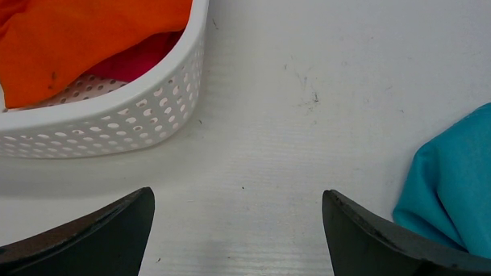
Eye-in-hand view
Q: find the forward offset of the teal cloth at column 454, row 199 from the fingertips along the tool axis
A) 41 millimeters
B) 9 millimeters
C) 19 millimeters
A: C
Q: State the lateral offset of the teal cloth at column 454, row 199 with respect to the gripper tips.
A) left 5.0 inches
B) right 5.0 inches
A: B
